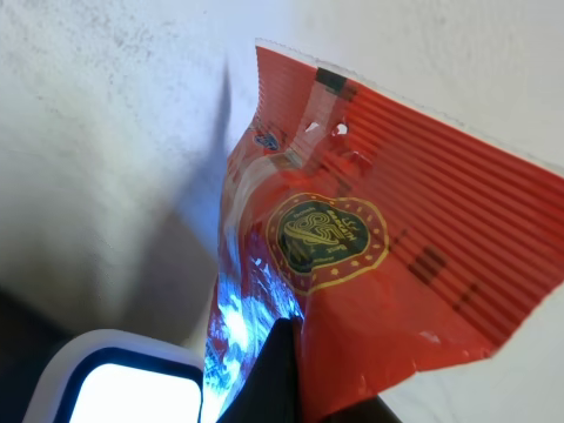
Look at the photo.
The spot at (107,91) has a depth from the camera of 15.9 cm.
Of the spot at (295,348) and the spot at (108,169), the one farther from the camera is the spot at (108,169).
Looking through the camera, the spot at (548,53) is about 15.5 cm away.
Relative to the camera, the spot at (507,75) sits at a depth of 15.9 cm.
